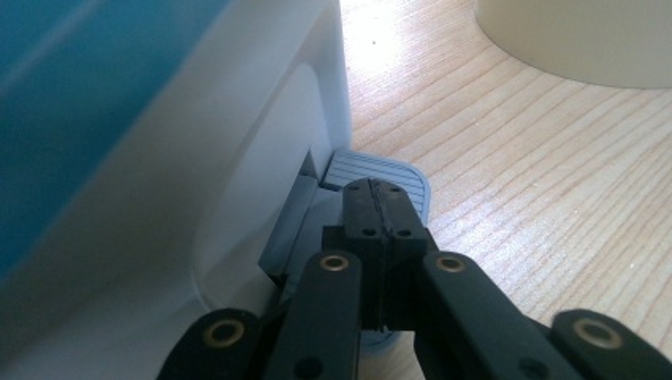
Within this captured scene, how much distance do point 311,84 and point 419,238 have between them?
5.6 cm

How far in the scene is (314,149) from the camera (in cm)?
11.9

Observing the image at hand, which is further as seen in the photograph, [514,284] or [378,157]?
[378,157]

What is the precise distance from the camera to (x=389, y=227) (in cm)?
8.1

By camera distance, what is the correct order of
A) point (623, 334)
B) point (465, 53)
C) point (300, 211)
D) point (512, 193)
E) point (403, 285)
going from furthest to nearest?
point (465, 53) > point (512, 193) > point (300, 211) > point (403, 285) > point (623, 334)

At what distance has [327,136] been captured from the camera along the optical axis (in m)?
0.129

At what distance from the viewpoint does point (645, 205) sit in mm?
122

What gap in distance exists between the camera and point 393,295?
0.079m

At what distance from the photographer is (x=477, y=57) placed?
0.175 meters

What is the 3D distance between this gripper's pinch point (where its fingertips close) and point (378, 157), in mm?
34

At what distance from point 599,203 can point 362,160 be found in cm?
8.9

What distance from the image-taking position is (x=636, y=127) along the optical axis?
0.140 m

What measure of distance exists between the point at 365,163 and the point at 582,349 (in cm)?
9.3

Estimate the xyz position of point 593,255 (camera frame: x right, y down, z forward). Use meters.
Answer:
(0.087, 0.022, 0.116)

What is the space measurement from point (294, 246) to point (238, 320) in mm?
44

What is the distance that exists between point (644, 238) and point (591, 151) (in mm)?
38

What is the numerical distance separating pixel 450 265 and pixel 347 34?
0.170m

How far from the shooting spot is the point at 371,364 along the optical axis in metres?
0.105

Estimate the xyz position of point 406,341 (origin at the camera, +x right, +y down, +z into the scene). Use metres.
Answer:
(0.021, 0.045, 0.103)

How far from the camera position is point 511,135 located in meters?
0.147

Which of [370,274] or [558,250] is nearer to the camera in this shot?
[370,274]

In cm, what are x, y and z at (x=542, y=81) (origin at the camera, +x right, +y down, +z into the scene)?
(9.7, -5.1, 16.1)

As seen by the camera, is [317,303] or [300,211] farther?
[300,211]

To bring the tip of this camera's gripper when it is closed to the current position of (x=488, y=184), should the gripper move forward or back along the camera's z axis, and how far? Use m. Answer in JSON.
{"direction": "forward", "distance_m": 0.028}

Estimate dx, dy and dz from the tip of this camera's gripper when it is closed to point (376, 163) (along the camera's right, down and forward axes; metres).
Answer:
(0.011, -0.006, 0.027)

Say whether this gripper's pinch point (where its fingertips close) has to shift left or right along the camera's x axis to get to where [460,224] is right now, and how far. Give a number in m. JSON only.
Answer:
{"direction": "right", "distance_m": 0.042}

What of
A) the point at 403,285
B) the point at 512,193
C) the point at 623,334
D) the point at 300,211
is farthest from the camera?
the point at 512,193
